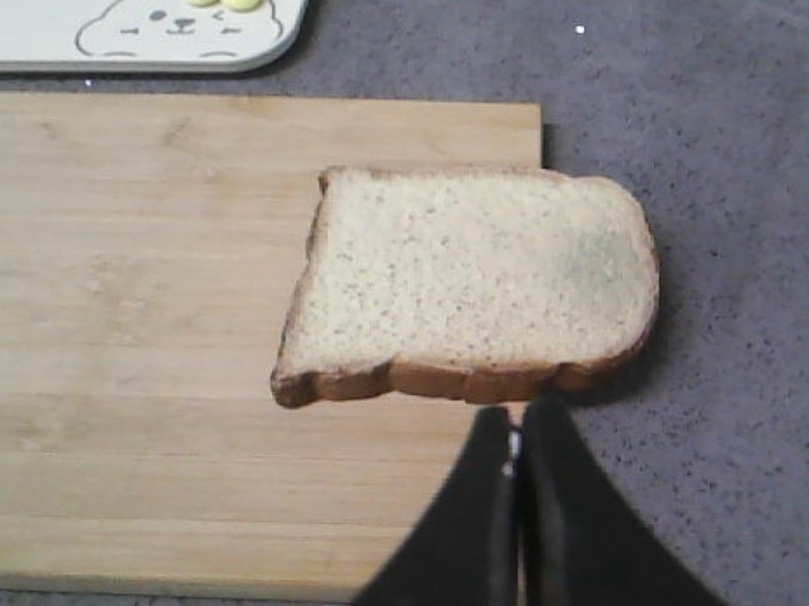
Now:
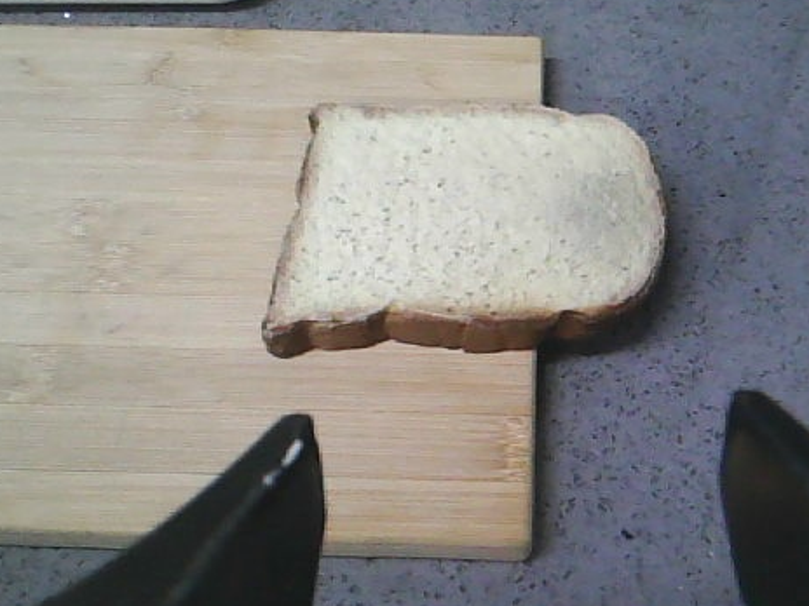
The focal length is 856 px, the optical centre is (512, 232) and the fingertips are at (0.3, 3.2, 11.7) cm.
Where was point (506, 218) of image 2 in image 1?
[506, 274]
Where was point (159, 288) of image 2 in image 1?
[172, 340]
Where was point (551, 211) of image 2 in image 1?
[550, 268]
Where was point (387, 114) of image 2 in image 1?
[394, 176]
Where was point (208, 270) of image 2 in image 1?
[219, 324]
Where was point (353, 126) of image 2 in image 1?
[360, 187]
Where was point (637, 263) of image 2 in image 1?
[632, 318]
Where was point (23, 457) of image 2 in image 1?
[36, 503]
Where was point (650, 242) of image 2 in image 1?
[645, 298]
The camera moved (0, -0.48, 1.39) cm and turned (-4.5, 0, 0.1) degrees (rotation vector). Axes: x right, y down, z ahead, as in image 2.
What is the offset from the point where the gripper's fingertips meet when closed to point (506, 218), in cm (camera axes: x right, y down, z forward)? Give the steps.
Same point in image 1: (506, 274)
Lens distortion: small, but the parallax is too slight for a reliable depth
Depth by eye: about 31.3 cm
Right of the camera = (x - centre x) * depth / focal length = (506 - 512) * 31.3 / 856 = -0.2 cm
Down from the camera = (y - centre y) * depth / focal length = (218 - 232) * 31.3 / 856 = -0.5 cm
From the fingertips = (right, down, depth) - fingertips = (-0.2, -0.5, 31.3) - (0.3, 3.2, 11.7) = (-0.5, -3.7, 19.6) cm
Is that point where the fingertips would close? no
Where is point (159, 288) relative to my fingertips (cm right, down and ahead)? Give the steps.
Same point in image 1: (172, 340)
Lens distortion: small
With the camera's turn undone = (172, 340) rotated by (4.5, 0, -0.1) degrees = (174, 273)
Disparity in x = 174 - 159 = 15 px
Pixels from centre = 174 - 512 = -338 px
Depth = (focal length * move right - pixels from centre * move ahead) / disparity = (856 * 0 - (-338) * 1.39) / 15 = (0 - (-469.82)) / 15 = 469.82 / 15 = 31.3 cm
Right of the camera = (x - centre x) * depth / focal length = (159 - 512) * 31.3 / 856 = -12.9 cm
Down from the camera = (y - centre y) * depth / focal length = (288 - 232) * 31.3 / 856 = 2.0 cm
From the fingertips = (right, down, depth) - fingertips = (-12.9, 2.0, 31.3) - (0.3, 3.2, 11.7) = (-13.2, -1.2, 19.6) cm
Is that point where the fingertips would close? no
